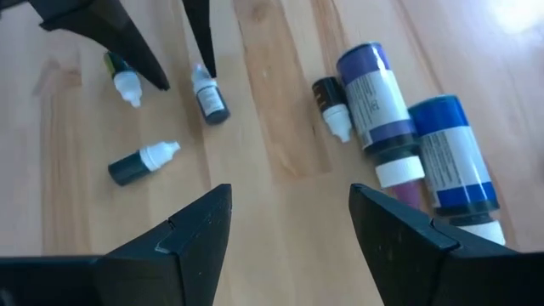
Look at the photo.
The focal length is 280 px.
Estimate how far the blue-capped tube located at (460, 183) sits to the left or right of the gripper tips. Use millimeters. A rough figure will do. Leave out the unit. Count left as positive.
-104
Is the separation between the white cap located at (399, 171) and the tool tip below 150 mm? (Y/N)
Y
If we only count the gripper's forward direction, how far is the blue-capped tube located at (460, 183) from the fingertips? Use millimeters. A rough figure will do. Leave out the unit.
54
